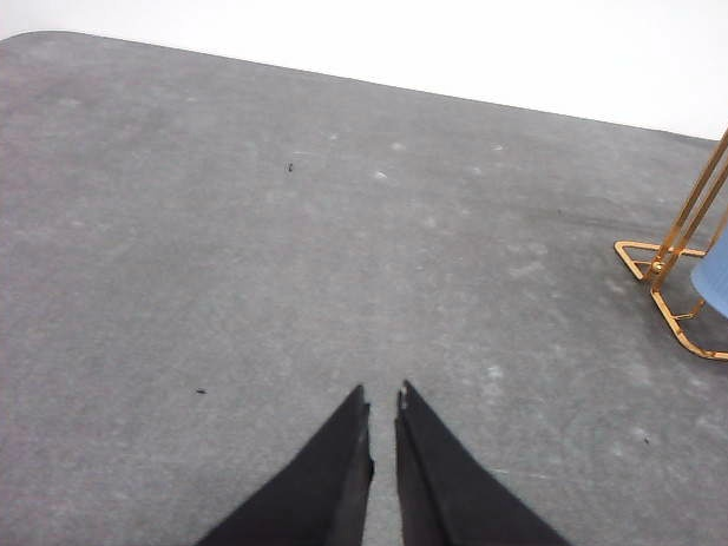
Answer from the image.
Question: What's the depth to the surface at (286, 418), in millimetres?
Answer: Approximately 250 millimetres.

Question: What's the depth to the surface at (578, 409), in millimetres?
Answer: Approximately 281 millimetres.

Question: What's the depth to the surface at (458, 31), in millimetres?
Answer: Approximately 666 millimetres.

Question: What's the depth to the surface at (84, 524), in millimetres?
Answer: Approximately 199 millimetres.

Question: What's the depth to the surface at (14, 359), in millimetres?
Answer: Approximately 257 millimetres.

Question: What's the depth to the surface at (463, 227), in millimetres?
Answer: Approximately 424 millimetres.

